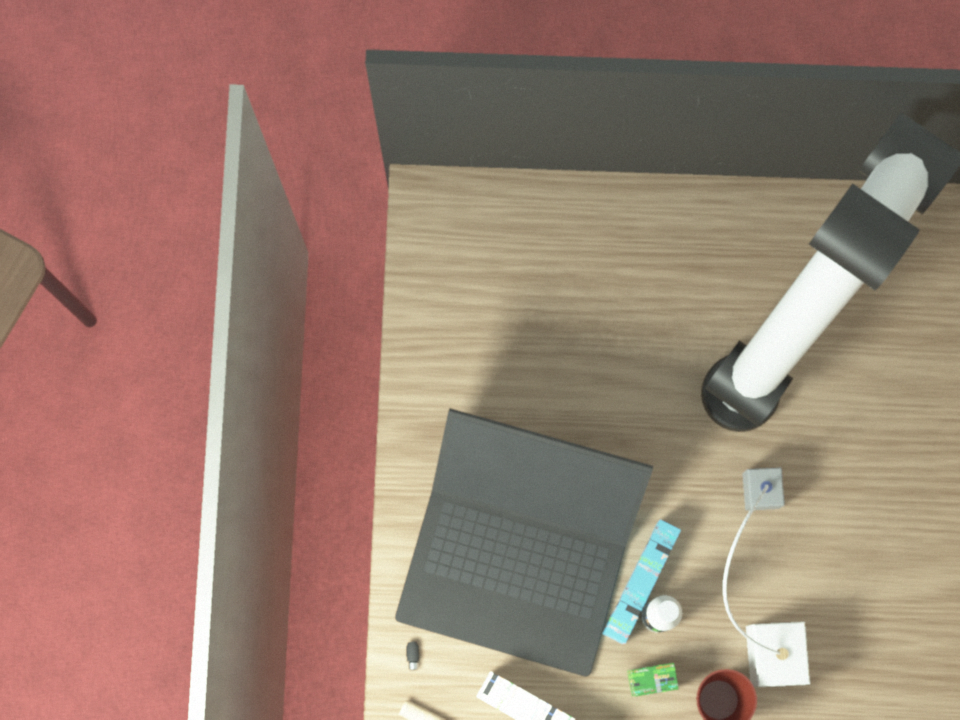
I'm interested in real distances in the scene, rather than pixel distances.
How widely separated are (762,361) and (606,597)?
18.07 inches

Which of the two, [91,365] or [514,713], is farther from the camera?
[91,365]

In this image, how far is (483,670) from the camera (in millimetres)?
2725

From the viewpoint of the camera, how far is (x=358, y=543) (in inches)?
135.78

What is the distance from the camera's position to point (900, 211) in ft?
7.204

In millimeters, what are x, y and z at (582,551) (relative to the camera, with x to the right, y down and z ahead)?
(157, 294, 2746)

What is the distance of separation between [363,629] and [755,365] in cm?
116.9

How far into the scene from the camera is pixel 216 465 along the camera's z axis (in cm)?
247.9

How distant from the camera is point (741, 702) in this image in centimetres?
269.0

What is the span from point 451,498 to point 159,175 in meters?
1.173

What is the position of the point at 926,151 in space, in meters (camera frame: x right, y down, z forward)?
(0.565, -0.264, 2.263)

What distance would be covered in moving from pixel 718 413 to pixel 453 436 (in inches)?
16.58

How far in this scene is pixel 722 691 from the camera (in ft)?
8.907

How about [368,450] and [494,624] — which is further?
[368,450]

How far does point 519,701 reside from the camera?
2.636 meters

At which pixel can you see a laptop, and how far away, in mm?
(521, 542), 2749 mm

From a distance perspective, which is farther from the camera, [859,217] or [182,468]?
[182,468]

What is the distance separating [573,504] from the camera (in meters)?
2.705
